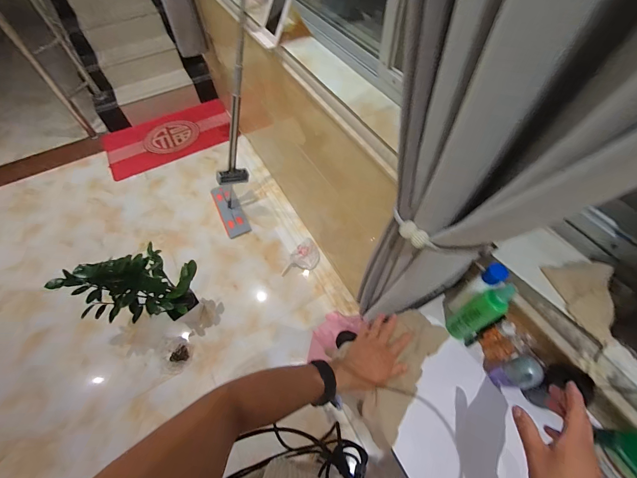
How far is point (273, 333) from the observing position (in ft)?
5.007

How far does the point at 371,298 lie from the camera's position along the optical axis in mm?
767

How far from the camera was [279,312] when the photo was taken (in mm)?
1564

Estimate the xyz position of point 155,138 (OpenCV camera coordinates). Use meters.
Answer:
(-1.359, -0.837, 2.414)

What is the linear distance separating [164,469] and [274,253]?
1.524 m

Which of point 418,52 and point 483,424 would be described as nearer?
point 418,52

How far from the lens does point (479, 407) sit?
51.6 centimetres

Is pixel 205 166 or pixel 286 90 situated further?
pixel 205 166

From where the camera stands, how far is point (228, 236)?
1849 millimetres

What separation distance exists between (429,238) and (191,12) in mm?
2104

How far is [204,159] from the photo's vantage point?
2232mm

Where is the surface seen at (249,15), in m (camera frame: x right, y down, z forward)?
(-0.282, -0.911, 1.183)

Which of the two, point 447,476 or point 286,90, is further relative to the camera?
point 286,90

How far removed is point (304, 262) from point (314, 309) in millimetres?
273

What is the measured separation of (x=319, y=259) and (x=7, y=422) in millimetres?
1636

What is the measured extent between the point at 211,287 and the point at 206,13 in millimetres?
1693

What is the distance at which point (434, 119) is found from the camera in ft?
1.085

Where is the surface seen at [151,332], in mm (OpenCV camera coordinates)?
(-865, 486, 1505)

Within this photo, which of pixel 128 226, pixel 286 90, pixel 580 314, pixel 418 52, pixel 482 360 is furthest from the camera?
pixel 128 226

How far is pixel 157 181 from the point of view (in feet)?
6.964

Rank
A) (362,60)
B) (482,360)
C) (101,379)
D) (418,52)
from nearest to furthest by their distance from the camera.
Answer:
(418,52) → (482,360) → (362,60) → (101,379)

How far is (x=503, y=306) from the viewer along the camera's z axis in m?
0.448

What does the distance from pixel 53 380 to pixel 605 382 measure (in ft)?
6.757
